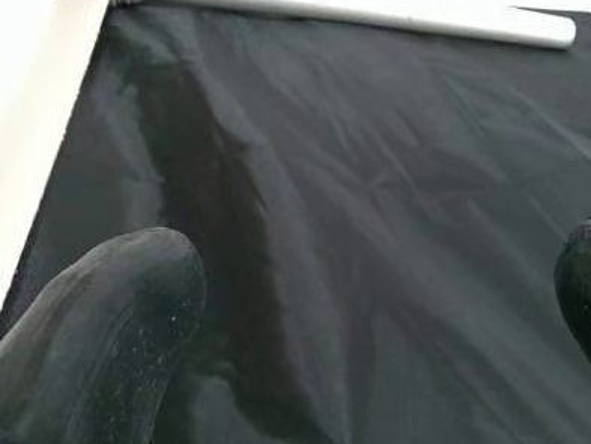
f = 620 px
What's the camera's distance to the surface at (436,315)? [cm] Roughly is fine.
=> Close to 19 centimetres.
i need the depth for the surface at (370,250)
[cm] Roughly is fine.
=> Approximately 22 centimetres.
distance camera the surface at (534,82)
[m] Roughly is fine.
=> 0.42 metres, roughly.
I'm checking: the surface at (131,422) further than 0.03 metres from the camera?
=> yes
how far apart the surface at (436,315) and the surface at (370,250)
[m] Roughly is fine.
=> I get 0.04 metres.
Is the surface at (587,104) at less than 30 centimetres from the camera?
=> no
